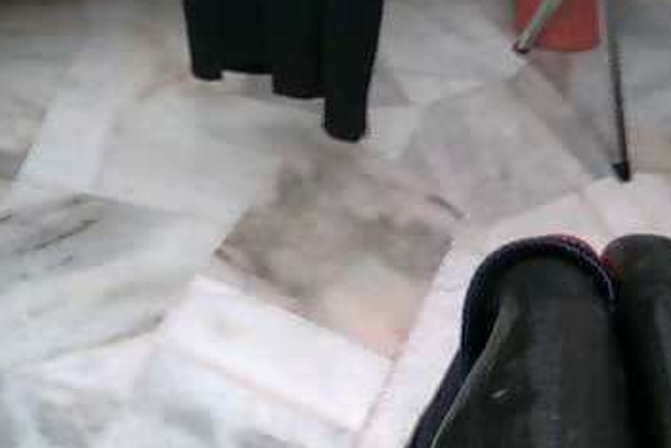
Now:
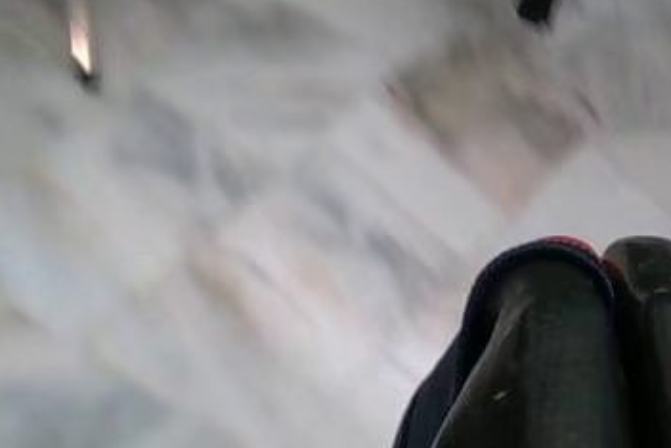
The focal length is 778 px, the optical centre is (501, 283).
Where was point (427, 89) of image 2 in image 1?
[265, 243]
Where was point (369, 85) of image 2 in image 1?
[198, 260]
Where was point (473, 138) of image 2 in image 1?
[331, 284]
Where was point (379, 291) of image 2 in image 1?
out of view
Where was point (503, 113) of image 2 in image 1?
[356, 244]
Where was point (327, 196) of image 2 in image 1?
[181, 409]
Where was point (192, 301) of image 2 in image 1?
out of view
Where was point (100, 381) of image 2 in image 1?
out of view
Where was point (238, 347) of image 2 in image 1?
out of view
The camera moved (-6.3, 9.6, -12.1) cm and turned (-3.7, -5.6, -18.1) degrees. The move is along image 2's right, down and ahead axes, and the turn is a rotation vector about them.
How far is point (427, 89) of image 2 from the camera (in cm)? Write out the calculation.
In image 1: (265, 243)
Lens distortion: small
Corrected for the turn = (265, 243) rotated by (3.7, 5.6, 18.1) degrees = (374, 136)
Parallax in x = 374 - 427 = -53 px
Pixels from centre = 374 - 501 = -127 px
Depth = (focal length * move right - pixels from centre * move ahead) / parallax = (778 * (-6.3) - (-127) * (-12.1)) / (-53) = (-4901.4 - 1536.7) / (-53) = -6438.1 / (-53) = 121.5 cm
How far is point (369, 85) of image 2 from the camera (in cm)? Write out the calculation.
In image 1: (198, 260)
Lens distortion: small
Corrected for the turn = (198, 260) rotated by (3.7, 5.6, 18.1) degrees = (309, 133)
Parallax in x = 309 - 369 = -60 px
Pixels from centre = 309 - 501 = -192 px
Depth = (focal length * move right - pixels from centre * move ahead) / parallax = (778 * (-6.3) - (-192) * (-12.1)) / (-60) = (-4901.4 - 2323.2) / (-60) = -7224.6 / (-60) = 120.4 cm
